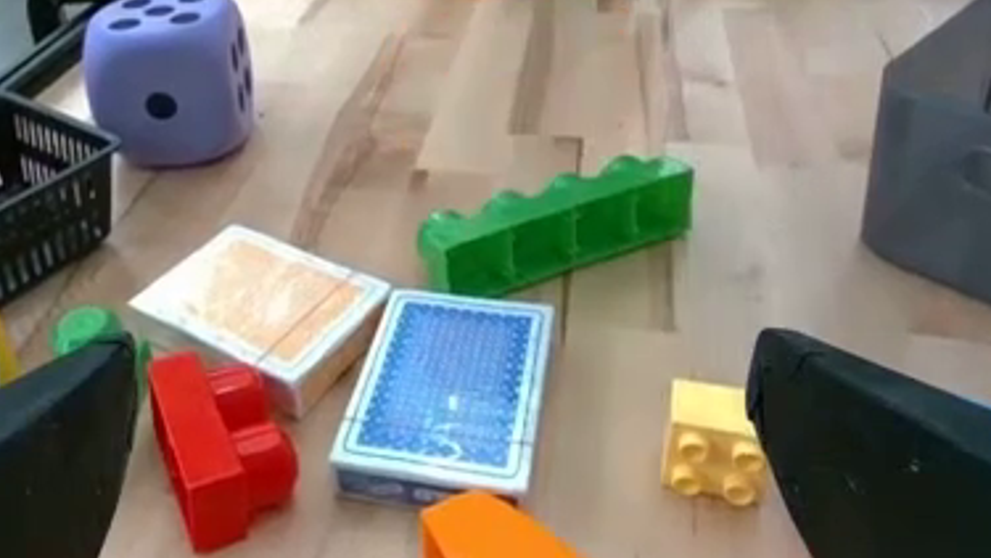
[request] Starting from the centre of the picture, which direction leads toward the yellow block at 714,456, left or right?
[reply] right
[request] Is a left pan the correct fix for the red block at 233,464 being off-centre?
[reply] yes
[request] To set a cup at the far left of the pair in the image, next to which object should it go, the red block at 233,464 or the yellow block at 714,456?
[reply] the red block
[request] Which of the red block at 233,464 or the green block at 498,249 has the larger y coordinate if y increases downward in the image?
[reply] the red block
